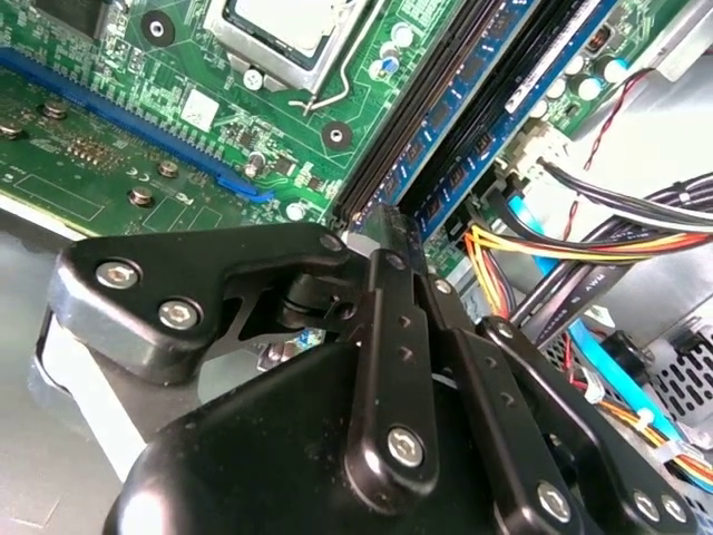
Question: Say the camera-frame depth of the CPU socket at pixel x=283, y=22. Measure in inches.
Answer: Approximately 6in

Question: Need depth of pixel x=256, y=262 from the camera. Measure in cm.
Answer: Approximately 10cm

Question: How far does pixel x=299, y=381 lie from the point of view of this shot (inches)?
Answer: Approximately 3in

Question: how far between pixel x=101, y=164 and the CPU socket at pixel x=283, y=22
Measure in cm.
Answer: Approximately 8cm

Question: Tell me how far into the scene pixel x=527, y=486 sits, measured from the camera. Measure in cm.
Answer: Approximately 7cm

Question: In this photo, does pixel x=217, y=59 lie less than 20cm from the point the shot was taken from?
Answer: Yes

